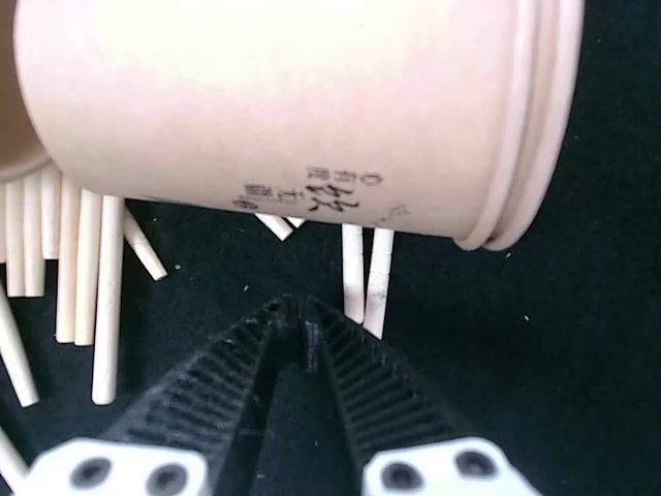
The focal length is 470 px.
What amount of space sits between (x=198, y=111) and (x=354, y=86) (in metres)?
0.03

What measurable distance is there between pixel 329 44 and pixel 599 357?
0.370 feet

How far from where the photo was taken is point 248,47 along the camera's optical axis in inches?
3.34

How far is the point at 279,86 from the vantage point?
3.34 inches

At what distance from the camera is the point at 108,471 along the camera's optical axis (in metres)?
0.08

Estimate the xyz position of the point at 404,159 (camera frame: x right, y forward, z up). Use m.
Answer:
(0.015, 0.087, 0.015)

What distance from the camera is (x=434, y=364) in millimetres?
134

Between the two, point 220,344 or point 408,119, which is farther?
point 220,344

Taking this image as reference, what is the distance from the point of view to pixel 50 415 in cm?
13.8

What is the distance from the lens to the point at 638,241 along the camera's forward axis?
5.24 inches

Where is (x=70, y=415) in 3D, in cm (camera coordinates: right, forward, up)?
(-7.4, 13.7, -5.1)

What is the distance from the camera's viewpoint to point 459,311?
0.441 feet

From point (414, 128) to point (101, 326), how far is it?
10.4 cm

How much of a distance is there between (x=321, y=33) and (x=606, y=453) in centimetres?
13.3

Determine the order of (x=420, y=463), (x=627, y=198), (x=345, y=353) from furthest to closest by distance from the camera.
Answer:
(x=627, y=198) > (x=345, y=353) > (x=420, y=463)

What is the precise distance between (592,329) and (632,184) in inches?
1.69

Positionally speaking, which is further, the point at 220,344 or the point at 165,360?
the point at 165,360

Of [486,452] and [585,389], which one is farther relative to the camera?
[585,389]

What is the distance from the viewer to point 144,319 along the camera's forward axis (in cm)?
13.8

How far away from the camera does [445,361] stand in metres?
0.13

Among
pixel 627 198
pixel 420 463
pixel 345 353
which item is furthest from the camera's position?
pixel 627 198

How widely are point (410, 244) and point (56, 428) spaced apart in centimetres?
11.7

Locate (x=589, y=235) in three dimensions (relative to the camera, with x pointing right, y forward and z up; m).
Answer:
(0.075, 0.134, 0.002)
